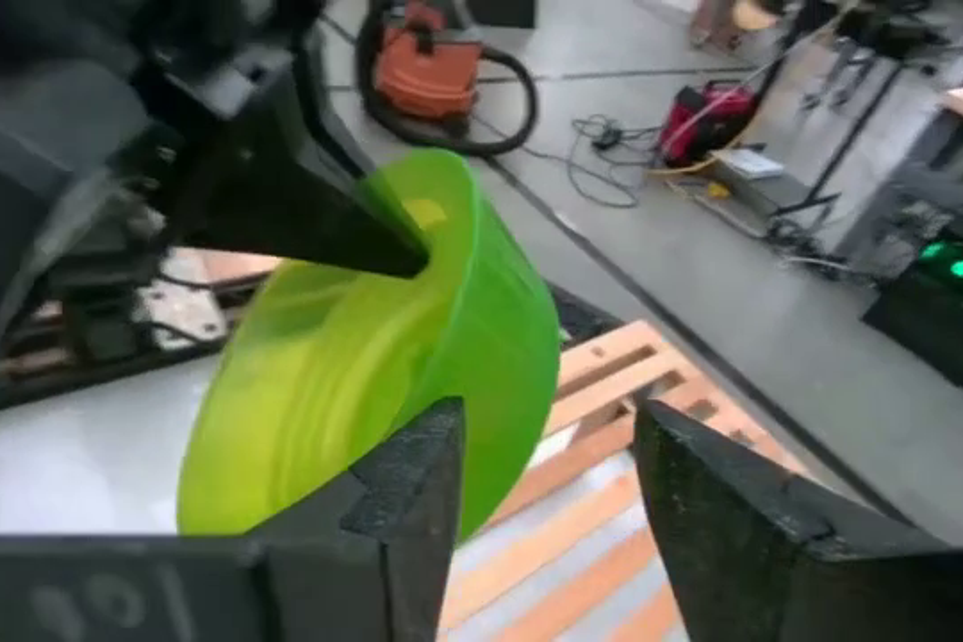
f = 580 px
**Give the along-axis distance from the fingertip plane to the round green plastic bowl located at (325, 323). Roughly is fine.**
4 in

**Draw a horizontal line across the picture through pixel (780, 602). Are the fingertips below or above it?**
above

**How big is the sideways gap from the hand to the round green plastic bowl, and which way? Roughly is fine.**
3 in to the left

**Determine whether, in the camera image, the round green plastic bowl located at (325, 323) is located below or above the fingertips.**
above

